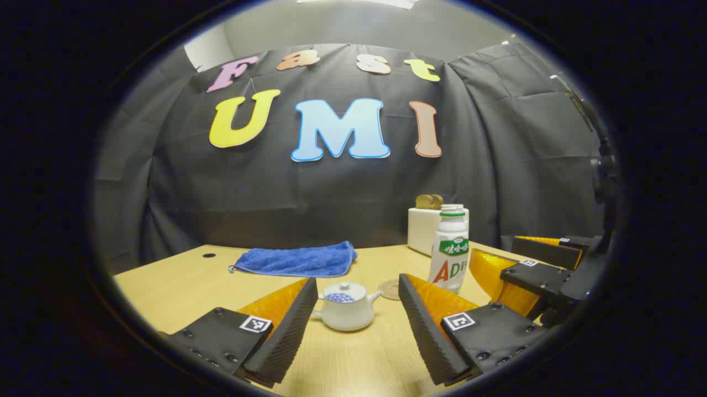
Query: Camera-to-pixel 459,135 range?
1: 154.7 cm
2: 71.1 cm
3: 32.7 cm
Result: 2
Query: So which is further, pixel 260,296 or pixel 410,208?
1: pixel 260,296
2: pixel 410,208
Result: 2
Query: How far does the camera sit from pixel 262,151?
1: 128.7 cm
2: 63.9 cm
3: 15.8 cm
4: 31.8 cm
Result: 2
